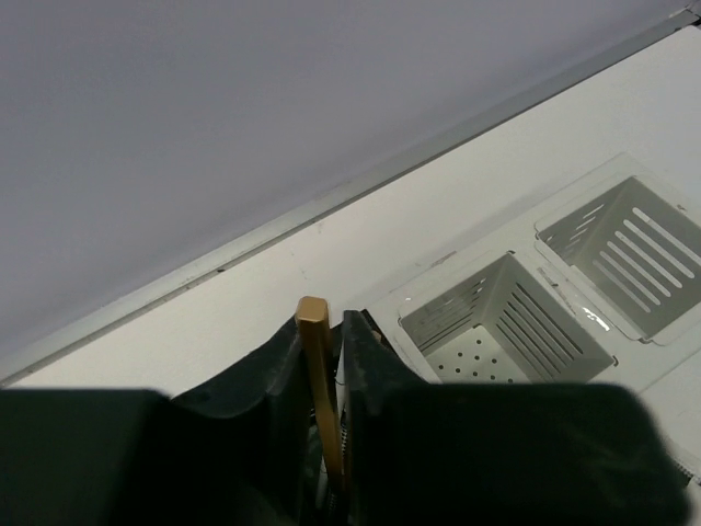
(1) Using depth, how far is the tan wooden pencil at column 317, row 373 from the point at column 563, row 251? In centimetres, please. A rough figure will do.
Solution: about 24 cm
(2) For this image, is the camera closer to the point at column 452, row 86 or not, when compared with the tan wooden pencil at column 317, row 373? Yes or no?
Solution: no
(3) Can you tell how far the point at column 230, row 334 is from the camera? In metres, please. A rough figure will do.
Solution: about 0.37 m
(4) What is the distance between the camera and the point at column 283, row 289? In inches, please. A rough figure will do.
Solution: about 15 in
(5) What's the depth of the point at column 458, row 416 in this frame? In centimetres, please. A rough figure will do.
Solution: about 3 cm
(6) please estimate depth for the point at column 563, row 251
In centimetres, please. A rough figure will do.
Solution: about 30 cm
